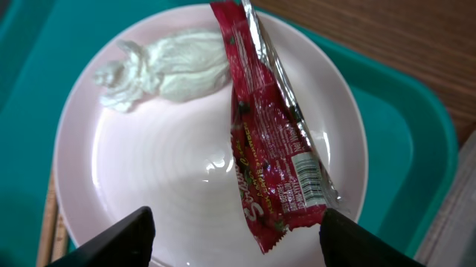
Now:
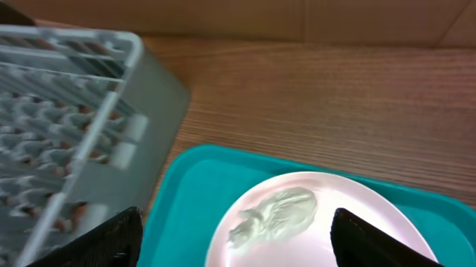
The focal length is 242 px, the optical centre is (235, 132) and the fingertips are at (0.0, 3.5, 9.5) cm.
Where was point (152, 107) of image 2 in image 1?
out of view
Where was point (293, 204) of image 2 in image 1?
[196, 41]
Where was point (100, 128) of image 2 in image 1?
out of view
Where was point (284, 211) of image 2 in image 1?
[180, 49]
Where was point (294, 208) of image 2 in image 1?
[195, 47]
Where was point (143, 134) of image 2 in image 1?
out of view
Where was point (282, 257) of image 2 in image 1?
[177, 123]
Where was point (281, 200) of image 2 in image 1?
[181, 36]
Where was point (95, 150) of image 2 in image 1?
out of view
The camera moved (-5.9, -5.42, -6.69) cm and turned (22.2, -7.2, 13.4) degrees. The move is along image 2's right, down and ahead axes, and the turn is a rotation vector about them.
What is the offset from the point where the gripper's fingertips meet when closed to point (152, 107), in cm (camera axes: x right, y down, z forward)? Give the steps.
In image 1: out of view, so can't triangulate
Depth ≈ 26.5 cm
Right of the camera = (x - centre x) · depth / focal length = (152 - 235) · 26.5 / 242 = -9.1 cm
Down from the camera = (y - centre y) · depth / focal length = (107 - 132) · 26.5 / 242 = -2.7 cm
Offset = (right, down, depth) - fingertips = (-9.1, -2.7, 26.5) - (0.0, 3.5, 9.5) = (-9.1, -6.2, 17.0) cm
Between the fingers? no
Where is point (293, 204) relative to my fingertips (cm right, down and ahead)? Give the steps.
In image 1: (196, 41)
Lens distortion: small
Without the rotation = (196, 41) rotated by (-22.2, 7.2, -13.4) degrees = (220, 146)
Shift in x = 220 - 293 = -73 px
Pixels from centre = 220 - 235 = -15 px
Depth = (focal length · move right - pixels from centre · move ahead) / shift = (242 · (-5.9) - (-15) · (-6.69)) / (-73) = (-1427.8 - 100.35) / (-73) = -1528.15 / (-73) = 20.9 cm
Right of the camera = (x - centre x) · depth / focal length = (293 - 235) · 20.9 / 242 = 5.0 cm
Down from the camera = (y - centre y) · depth / focal length = (204 - 132) · 20.9 / 242 = 6.2 cm
Offset = (right, down, depth) - fingertips = (5.0, 6.2, 20.9) - (0.0, 3.5, 9.5) = (5.0, 2.7, 11.4) cm
Between the fingers? no
